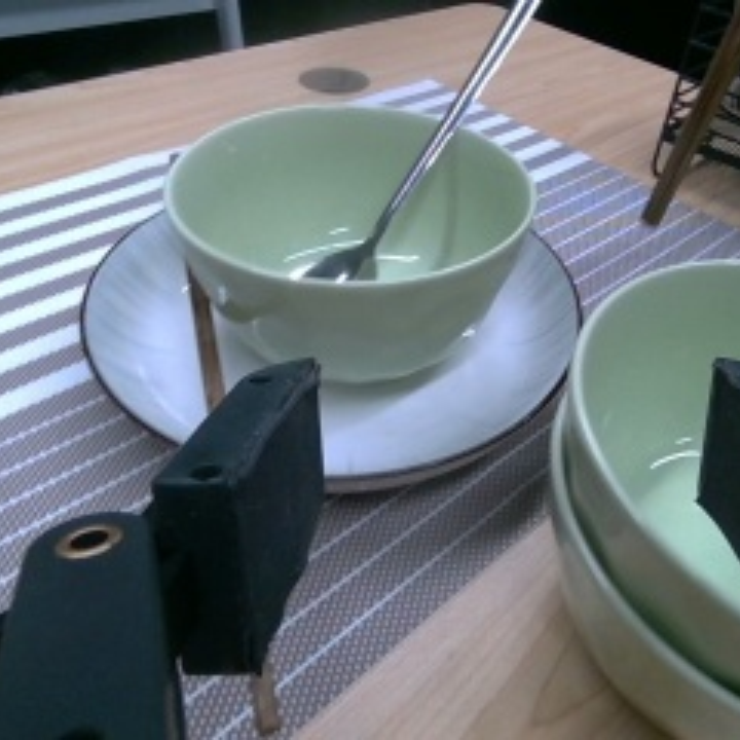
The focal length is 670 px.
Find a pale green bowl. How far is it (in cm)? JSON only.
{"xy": [282, 186], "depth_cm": 26.2}
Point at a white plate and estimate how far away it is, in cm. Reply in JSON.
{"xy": [408, 427], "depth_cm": 23.5}
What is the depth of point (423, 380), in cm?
25.0
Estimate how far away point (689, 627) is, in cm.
12.1
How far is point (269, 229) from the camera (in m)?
0.26
